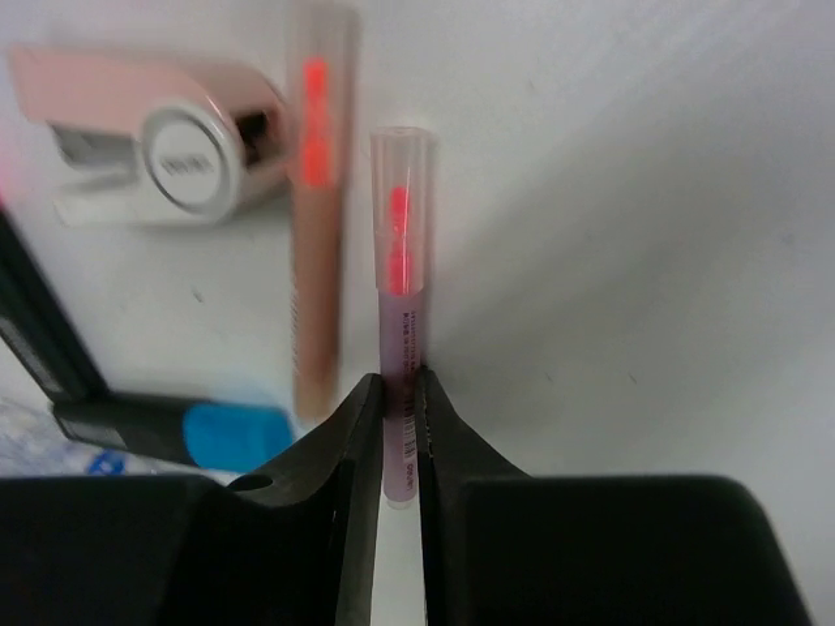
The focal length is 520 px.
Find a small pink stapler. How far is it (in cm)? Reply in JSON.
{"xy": [189, 133], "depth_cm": 10.6}
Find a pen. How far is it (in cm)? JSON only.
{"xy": [398, 149], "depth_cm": 11.9}
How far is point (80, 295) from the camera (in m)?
0.180
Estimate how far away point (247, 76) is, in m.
0.117
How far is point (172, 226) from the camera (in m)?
0.153
